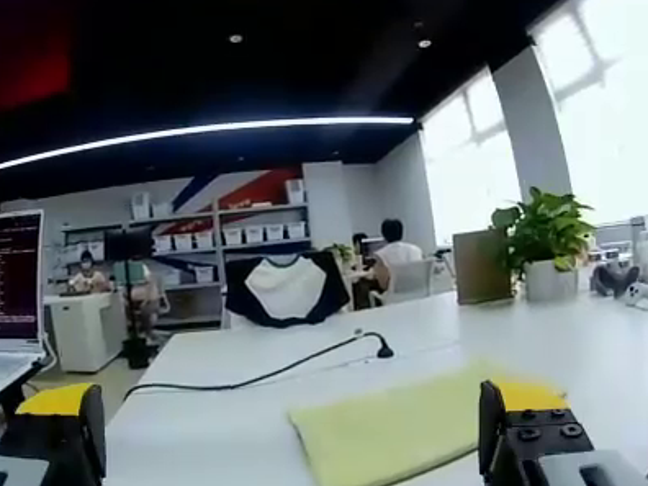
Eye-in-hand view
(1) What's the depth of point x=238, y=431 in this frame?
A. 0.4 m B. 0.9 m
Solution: A.
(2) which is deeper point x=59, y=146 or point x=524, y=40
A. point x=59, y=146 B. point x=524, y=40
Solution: A.
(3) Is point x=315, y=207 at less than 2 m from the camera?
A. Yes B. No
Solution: B.
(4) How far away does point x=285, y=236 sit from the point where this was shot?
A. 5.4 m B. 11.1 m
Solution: A.
